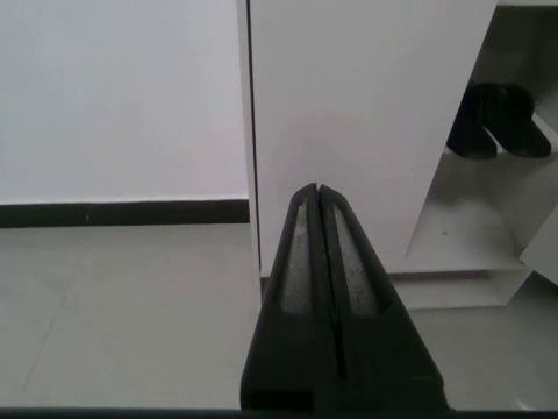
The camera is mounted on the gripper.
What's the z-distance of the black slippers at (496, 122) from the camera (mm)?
Maybe 627 millimetres.
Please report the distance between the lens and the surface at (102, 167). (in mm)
Depth: 840 millimetres.
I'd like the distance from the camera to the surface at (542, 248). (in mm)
The surface at (542, 248) sits about 651 millimetres away.
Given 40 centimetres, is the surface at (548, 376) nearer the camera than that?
No.
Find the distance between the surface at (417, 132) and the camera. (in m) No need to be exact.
The camera is 0.48 metres from the surface at (417, 132).
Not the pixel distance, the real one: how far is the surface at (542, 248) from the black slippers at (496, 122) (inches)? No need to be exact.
That's roughly 9 inches.
